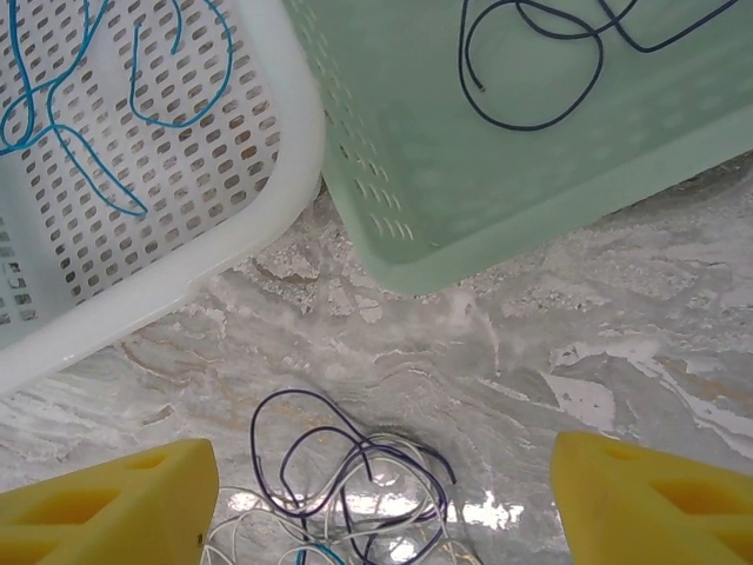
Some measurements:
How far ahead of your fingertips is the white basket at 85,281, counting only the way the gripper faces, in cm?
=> 18.3
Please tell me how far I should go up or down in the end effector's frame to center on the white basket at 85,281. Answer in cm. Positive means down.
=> 4.6
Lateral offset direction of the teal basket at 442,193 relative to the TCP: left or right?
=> right
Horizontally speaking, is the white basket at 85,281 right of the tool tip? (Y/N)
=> N
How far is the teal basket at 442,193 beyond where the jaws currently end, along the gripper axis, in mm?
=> 150
